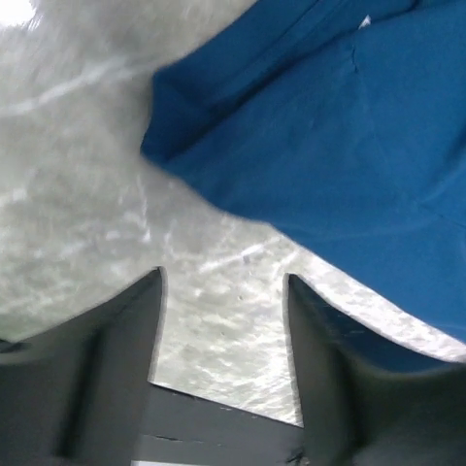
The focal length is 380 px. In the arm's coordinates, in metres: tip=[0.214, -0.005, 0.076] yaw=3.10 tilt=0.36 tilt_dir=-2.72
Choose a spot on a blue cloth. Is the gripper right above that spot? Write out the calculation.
Blue cloth: pixel (388, 141)
Going straight down, the gripper lands at: (186, 184)
Gap right in the image ≈ 0.111 m
Gap up in the image ≈ 0.015 m
Image right, in the arm's axes = (cos(yaw), sin(yaw)) = (cos(3.10), sin(3.10)) = (-0.999, 0.042)
Image up, in the arm's axes = (-sin(yaw), cos(yaw)) = (-0.042, -0.999)
Move = gap right * image right + gap up * image up = 0.111 * (-0.999, 0.042) + 0.015 * (-0.042, -0.999) = (-0.112, -0.010) m
Goal = tip + move = (0.214, -0.005) + (-0.112, -0.010) = (0.102, -0.015) m
Length of the move = sqrt((-0.112)^2 + (-0.010)^2) = 0.112 m
Lined up (within 0.02 m)? 0.112 >= 0.02, so no
